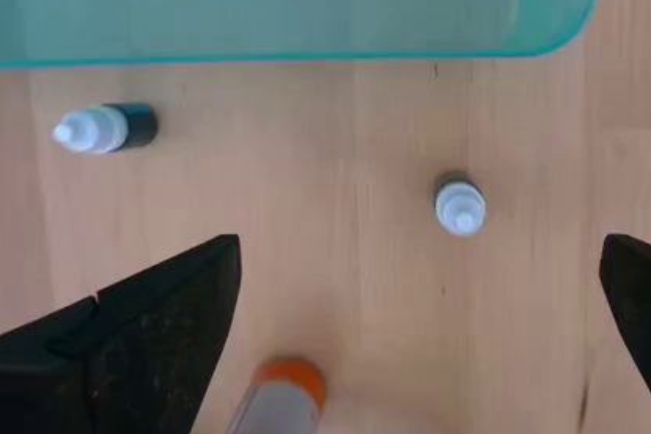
Q: If the image were spun half a turn in its own plane, would the orange bottle at (275,419) lie to the left or right of the white cap at (461,206)?
A: right
Q: To bring the orange bottle at (275,419) horizontally closer to the white cap at (461,206), is moving it rightward in the image the wrong way?
A: no
